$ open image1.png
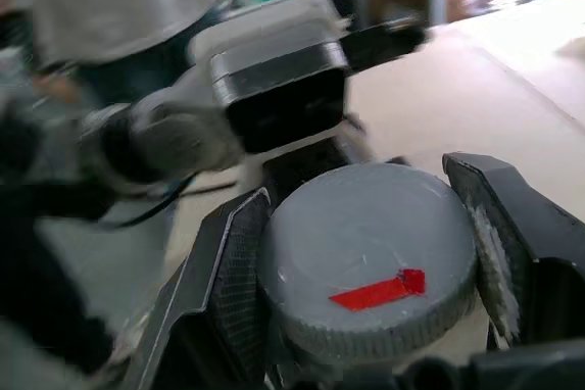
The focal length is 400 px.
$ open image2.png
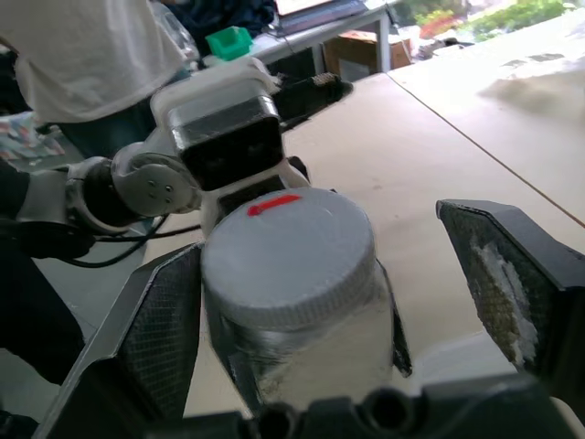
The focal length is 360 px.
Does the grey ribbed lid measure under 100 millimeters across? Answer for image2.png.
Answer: yes
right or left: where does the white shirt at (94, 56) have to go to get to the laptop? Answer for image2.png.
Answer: right
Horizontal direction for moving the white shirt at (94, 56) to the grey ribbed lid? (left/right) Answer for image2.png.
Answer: right
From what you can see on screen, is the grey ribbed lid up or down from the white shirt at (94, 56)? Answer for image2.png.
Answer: down
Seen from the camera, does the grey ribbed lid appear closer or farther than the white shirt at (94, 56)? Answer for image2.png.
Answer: closer
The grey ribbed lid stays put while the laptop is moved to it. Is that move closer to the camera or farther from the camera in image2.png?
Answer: closer
